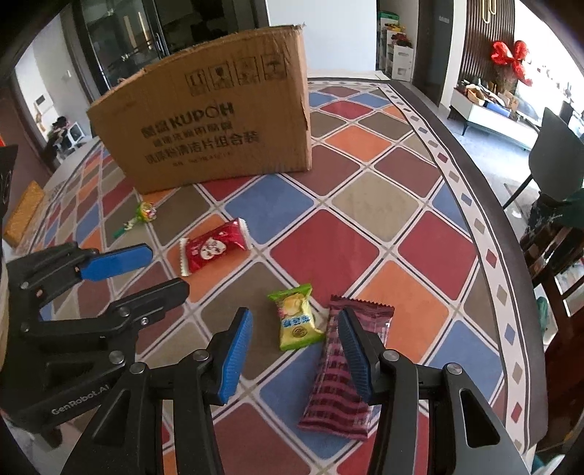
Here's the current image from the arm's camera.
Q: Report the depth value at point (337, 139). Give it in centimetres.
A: 26 centimetres.
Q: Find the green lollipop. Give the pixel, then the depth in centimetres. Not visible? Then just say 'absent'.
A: (146, 212), 20 centimetres
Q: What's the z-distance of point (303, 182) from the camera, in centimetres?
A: 22 centimetres.
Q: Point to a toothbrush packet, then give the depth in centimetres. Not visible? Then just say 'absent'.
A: absent
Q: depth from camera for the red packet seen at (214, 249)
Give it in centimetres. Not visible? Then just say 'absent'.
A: 17 centimetres.
